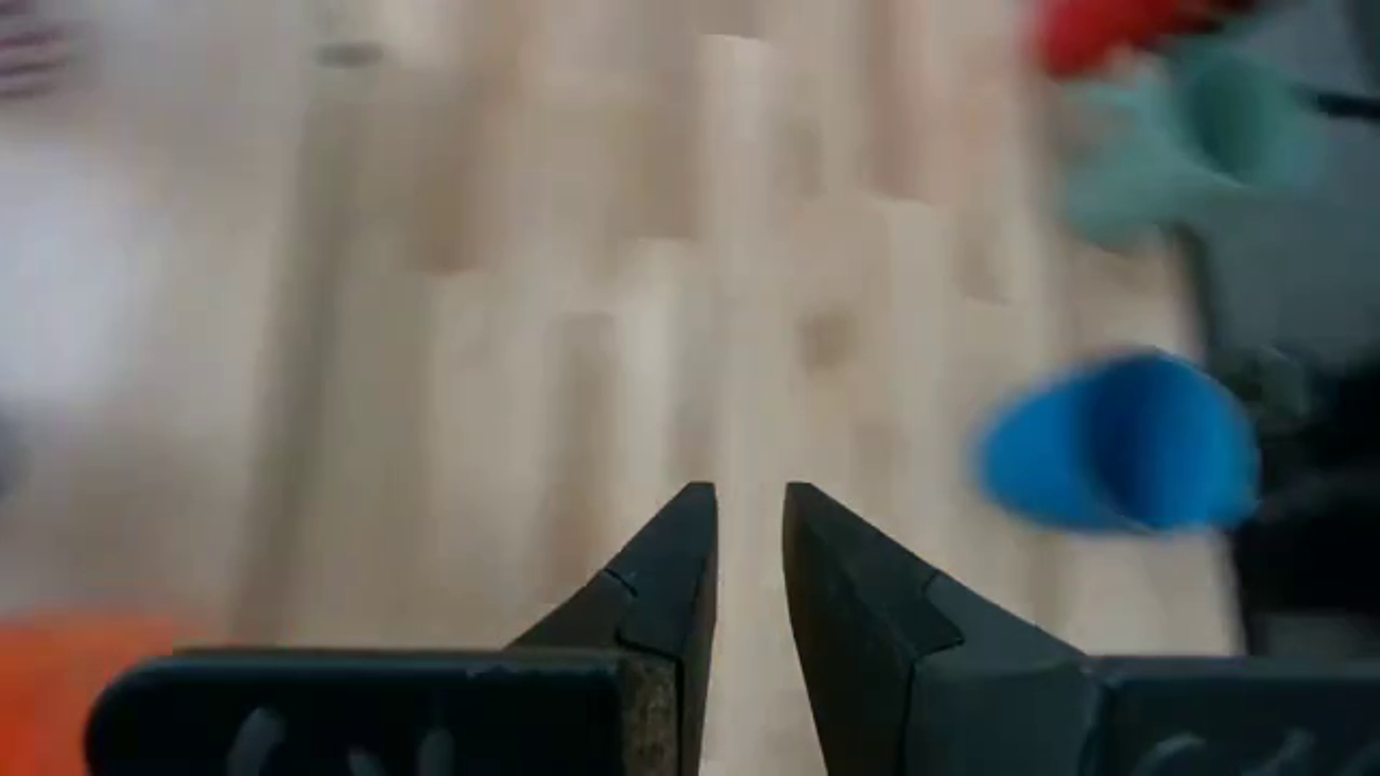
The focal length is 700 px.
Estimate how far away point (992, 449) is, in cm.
39.1
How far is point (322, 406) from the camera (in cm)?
35.2
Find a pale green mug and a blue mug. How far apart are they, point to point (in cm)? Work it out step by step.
Pale green mug: at (1180, 132), depth: about 36.4 cm
Blue mug: at (1113, 453), depth: about 38.5 cm
Difference across the image: about 17.3 cm
Depth difference = 38.5 - 36.4 = 2.1 cm
Distance = sqrt(difference across the image^2 + depth difference^2) = sqrt(17.3^2 + 2.1^2) = 17.4 cm
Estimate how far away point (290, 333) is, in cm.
31.4
